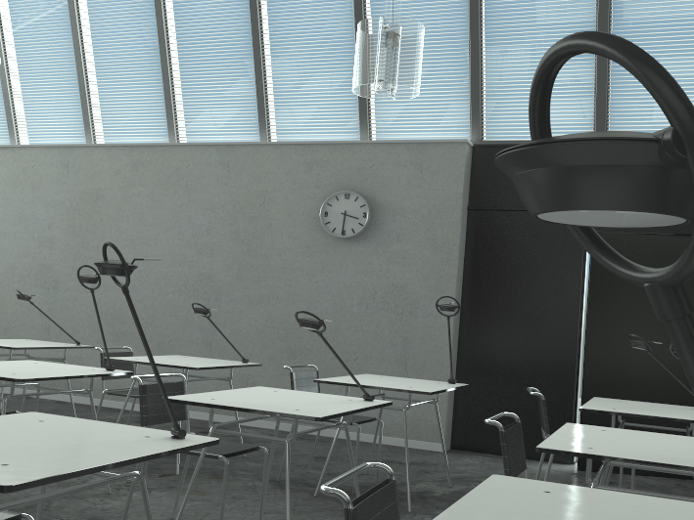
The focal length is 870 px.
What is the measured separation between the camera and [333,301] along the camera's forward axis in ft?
24.3

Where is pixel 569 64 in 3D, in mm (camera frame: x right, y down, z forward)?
(1760, -1559, 6969)

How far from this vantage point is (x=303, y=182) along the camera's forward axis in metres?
7.62

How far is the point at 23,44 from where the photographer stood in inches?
344

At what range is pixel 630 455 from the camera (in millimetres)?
2901

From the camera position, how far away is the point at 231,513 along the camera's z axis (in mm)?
4387

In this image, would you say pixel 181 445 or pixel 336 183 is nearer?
pixel 181 445

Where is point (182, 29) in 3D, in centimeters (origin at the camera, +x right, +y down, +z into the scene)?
(-155, -217, 809)

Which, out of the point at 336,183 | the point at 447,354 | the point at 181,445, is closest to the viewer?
the point at 181,445

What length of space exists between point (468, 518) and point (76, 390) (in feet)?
10.2

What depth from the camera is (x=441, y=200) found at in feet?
23.5

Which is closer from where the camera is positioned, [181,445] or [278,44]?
[181,445]

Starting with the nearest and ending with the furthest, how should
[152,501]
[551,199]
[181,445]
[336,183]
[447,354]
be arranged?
[551,199], [181,445], [152,501], [447,354], [336,183]

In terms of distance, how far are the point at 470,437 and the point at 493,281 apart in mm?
1280

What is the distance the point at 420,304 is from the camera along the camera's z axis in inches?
281

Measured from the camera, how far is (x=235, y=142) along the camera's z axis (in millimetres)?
7892

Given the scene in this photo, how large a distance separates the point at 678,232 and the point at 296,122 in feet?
11.1

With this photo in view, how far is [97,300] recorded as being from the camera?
8251mm

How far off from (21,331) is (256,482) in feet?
14.2

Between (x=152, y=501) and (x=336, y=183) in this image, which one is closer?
(x=152, y=501)

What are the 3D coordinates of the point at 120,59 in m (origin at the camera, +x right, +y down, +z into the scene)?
(-2.22, -1.98, 8.40)

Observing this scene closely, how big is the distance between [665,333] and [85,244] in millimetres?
5268

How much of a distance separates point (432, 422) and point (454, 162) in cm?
212
